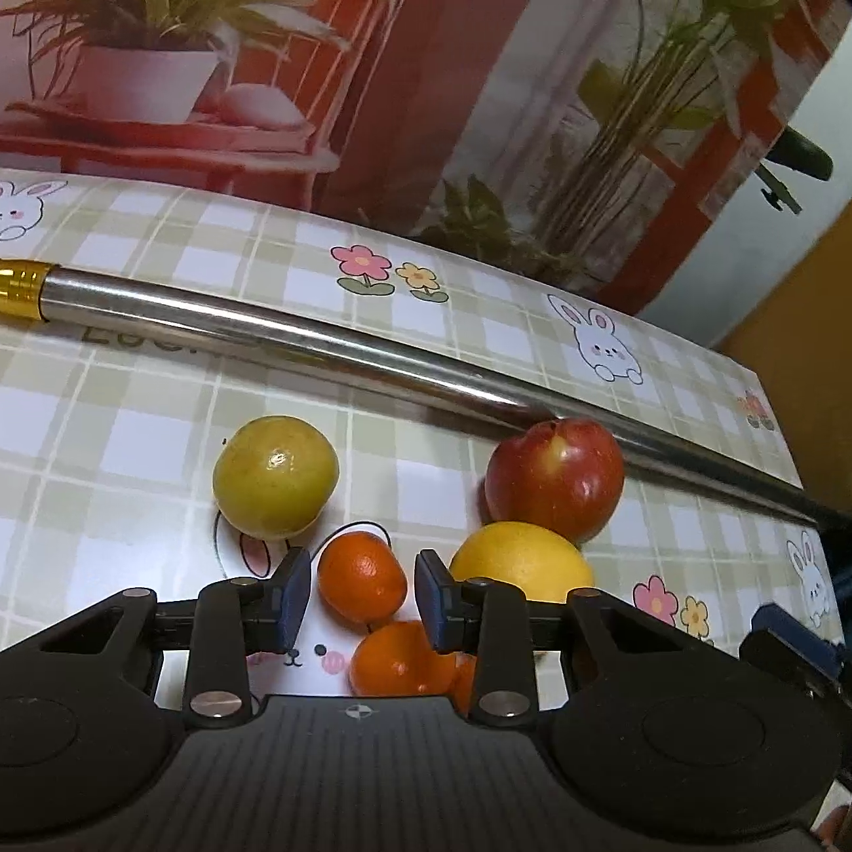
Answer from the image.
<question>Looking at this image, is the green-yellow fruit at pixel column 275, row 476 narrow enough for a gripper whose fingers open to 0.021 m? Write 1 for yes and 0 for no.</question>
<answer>0</answer>
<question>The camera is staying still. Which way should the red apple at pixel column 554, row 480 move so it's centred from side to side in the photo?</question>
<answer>left</answer>
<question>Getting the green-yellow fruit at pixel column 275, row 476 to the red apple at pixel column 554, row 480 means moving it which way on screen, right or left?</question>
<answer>right</answer>
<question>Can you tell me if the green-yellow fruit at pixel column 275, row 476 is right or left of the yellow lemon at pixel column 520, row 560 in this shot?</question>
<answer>left</answer>
